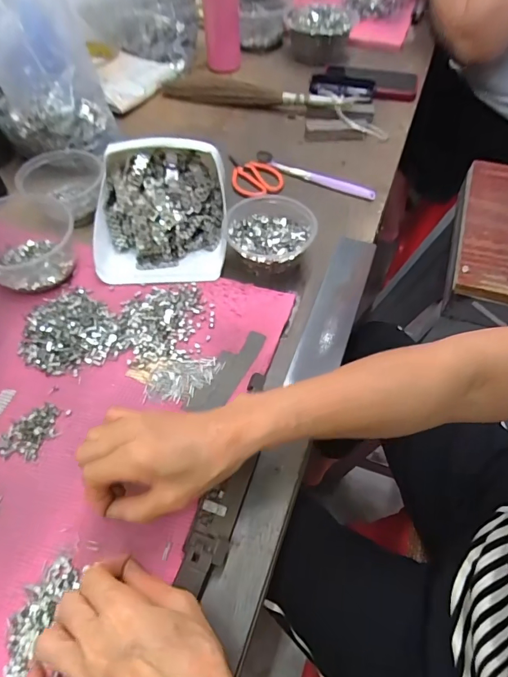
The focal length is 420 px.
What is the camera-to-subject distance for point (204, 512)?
0.321m

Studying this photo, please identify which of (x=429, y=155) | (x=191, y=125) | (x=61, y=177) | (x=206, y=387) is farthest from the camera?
(x=429, y=155)

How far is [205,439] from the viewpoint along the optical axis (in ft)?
0.932

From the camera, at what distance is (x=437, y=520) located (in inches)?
19.22

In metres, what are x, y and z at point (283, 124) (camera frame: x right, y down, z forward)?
(0.048, -0.336, 0.724)

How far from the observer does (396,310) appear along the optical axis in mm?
973

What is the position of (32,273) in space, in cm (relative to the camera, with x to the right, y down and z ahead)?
(-23.9, -6.5, 47.2)

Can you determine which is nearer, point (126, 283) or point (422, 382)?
point (422, 382)

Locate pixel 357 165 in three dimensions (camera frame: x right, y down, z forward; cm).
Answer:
(15.2, -24.3, 63.8)

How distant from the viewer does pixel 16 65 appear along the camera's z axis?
0.558 meters

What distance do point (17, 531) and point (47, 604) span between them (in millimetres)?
67

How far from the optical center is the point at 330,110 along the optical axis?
2.335ft

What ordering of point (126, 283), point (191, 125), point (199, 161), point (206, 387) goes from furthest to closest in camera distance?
point (191, 125) → point (199, 161) → point (126, 283) → point (206, 387)

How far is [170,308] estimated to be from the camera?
1.512 feet

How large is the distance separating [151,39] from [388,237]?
2.754 ft

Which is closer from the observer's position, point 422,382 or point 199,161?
point 422,382

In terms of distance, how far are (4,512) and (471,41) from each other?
3.552 ft

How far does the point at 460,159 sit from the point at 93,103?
101.1cm

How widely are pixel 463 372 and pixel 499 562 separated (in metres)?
0.176

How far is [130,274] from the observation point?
1.635 ft

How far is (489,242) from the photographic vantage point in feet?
1.930

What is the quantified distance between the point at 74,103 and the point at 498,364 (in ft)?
1.985
